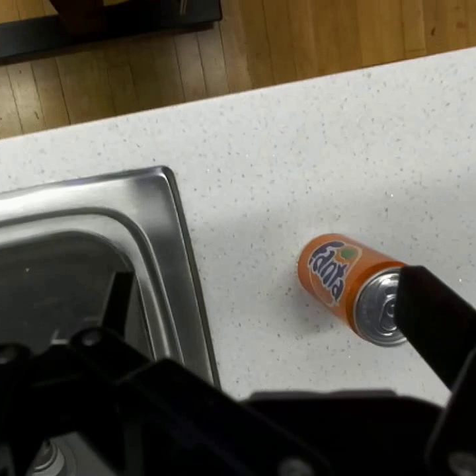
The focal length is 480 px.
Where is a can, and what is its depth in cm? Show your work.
Pixel: (348, 275)
Edge pixels: (342, 319), (374, 249)
Size in the image = √((374 − 342)² + (319 − 249)²) = 77 px
Physical size ≈ 5.3 cm
Depth = focal length × physical size / size in the image = 480 × 5.3 / 77 = 33.0 cm
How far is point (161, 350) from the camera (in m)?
0.41
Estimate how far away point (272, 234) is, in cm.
40.0
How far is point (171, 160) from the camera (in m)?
0.38
